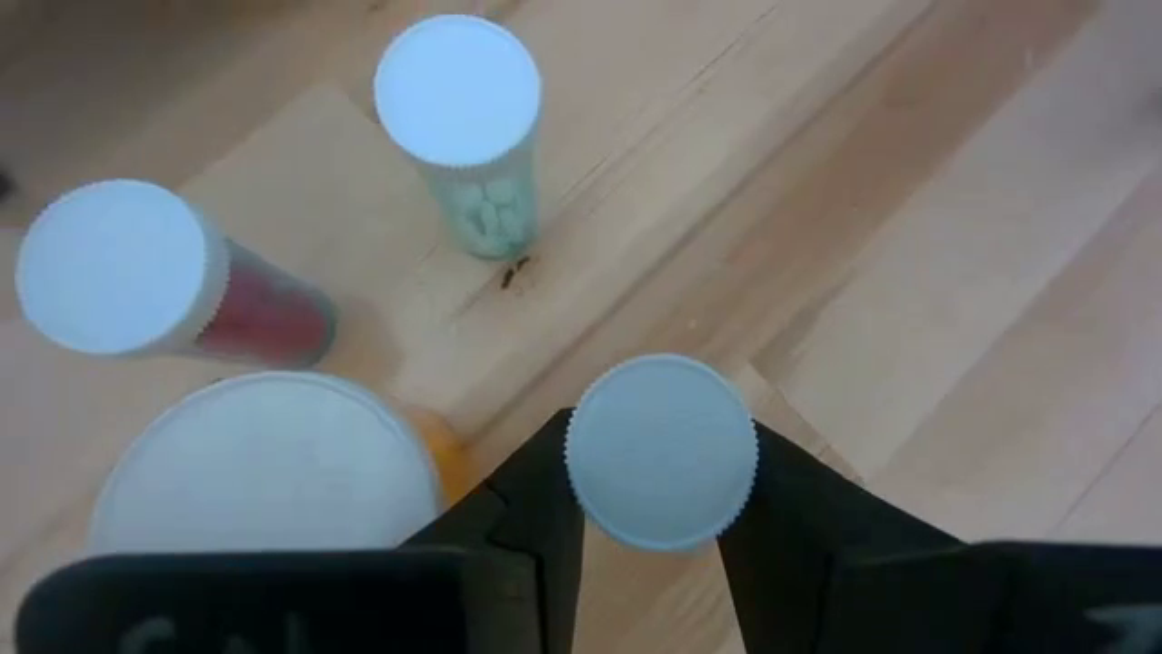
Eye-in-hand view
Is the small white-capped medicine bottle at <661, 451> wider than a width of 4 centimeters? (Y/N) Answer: N
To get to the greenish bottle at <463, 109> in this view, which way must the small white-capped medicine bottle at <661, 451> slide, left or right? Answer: left
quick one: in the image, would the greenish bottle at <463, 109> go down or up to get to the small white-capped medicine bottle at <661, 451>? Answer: down
